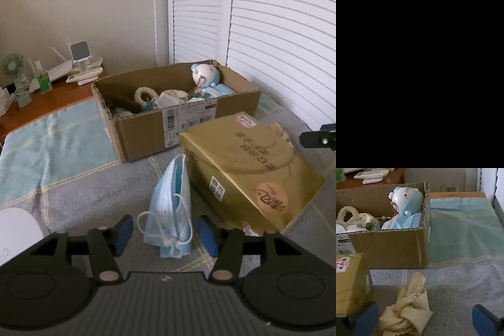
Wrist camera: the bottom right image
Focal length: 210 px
What's the camera's distance to the plush toy near (x=406, y=203)? Answer: 30.3 cm
is the point at (x=453, y=268) further away than 20 cm from cam
Return a boolean. Answer: true
I'm wondering how far the knotted yellow cloth near (x=406, y=311) is from the plush toy near (x=406, y=203). Answer: 17.0 cm
Verify: the knotted yellow cloth near (x=406, y=311) has smaller depth from the camera than the point at (x=477, y=173). Return a boolean. Answer: true
Find the distance between the point at (x=417, y=195) and the point at (x=453, y=268). Answer: 12.4 cm
Taking 55 cm as the threshold, is the point at (x=424, y=242) beyond it from the camera? Return a boolean. Answer: false
Which one is deeper in the image, the point at (x=423, y=263) or the point at (x=417, y=195)? Answer: the point at (x=417, y=195)
